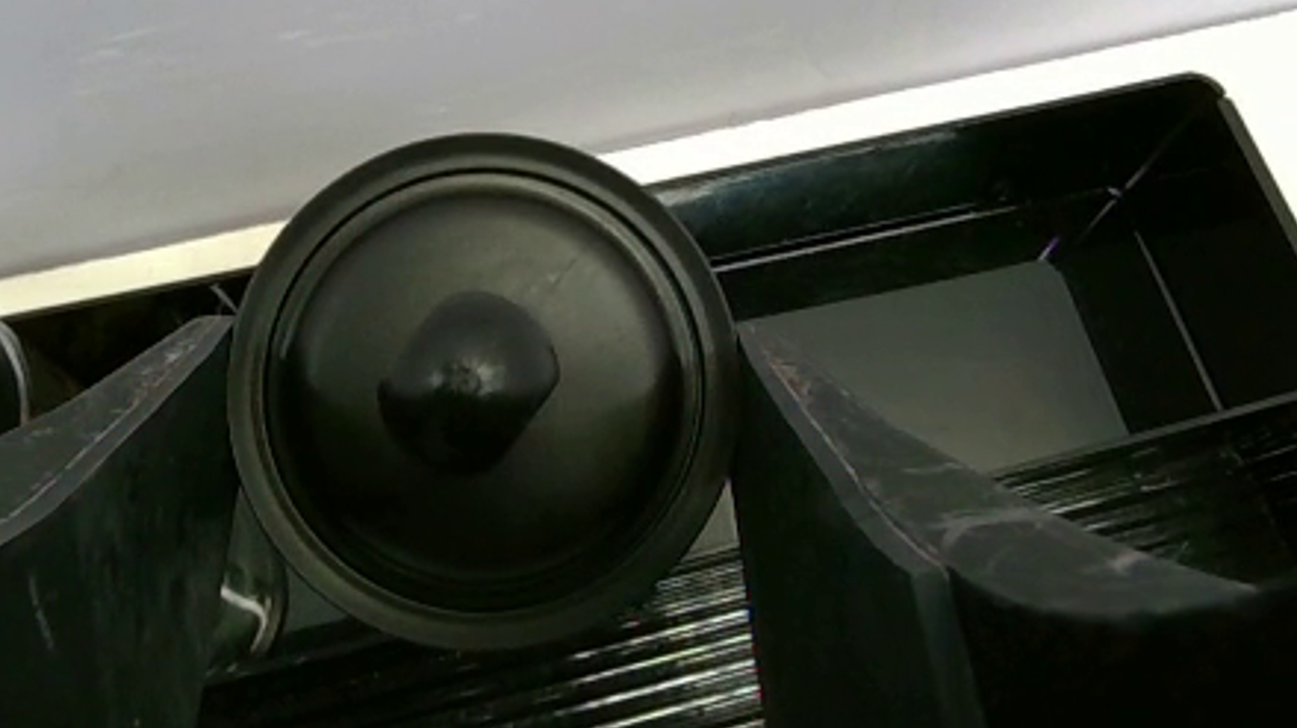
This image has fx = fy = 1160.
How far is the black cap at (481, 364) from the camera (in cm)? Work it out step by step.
Actual size ≈ 5.9 cm
Edge pixels: (481, 137), (481, 646)
Apparent size = 646 - 137 = 509 px
Distance from the camera = focal length * actual size / apparent size = 1160 * 5.9 / 509 = 13.4 cm
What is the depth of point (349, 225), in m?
0.14
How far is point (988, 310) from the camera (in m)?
0.29
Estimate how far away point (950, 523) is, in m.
0.08
